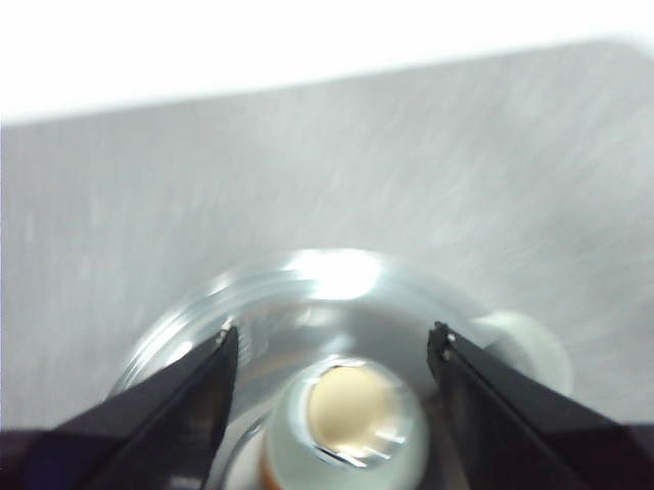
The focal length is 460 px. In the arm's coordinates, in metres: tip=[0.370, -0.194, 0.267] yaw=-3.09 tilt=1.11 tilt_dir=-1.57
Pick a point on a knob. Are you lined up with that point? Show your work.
Knob: at (347, 409)
Where the gripper would land if lowered straight down: (321, 427)
Gap right in the picture ≈ 0.009 m
Gap up in the picture ≈ 0.006 m
Picture right, in the arm's axes = (cos(yaw), sin(yaw)) = (cos(-3.09), sin(-3.09)) = (-0.999, -0.052)
Picture up, in the arm's axes = (-sin(yaw), cos(yaw)) = (0.052, -0.999)
Move = gap right × picture right + gap up × picture up = 0.009 × (-0.999, -0.052) + 0.006 × (0.052, -0.999) = (-0.009, -0.006) m
Target = tip + move = (0.370, -0.194) + (-0.009, -0.006) = (0.361, -0.200) m
Distance to move = √((-0.009)² + (-0.006)²) = 0.011 m
Lined up (within 0.02 m)? 0.011 < 0.02, so yes
